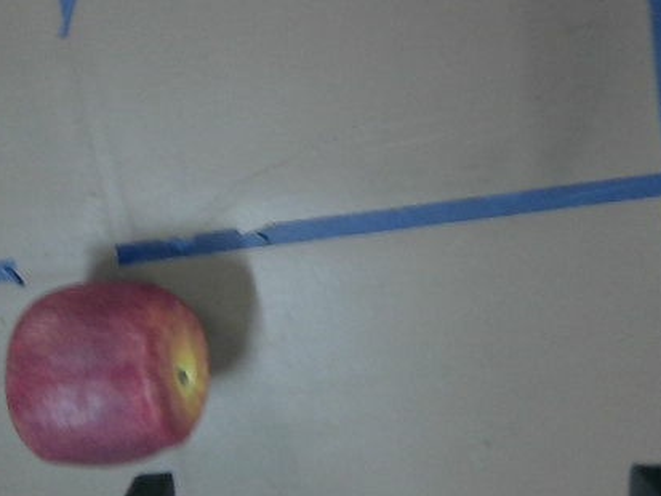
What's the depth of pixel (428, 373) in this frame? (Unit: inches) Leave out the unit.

13.3

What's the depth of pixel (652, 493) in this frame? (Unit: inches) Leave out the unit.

5.3

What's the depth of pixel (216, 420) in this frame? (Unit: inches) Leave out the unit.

14.1

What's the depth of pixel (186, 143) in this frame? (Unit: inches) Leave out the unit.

12.8

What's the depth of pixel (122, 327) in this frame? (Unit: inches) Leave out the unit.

11.4

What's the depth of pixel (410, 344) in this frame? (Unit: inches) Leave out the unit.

13.2

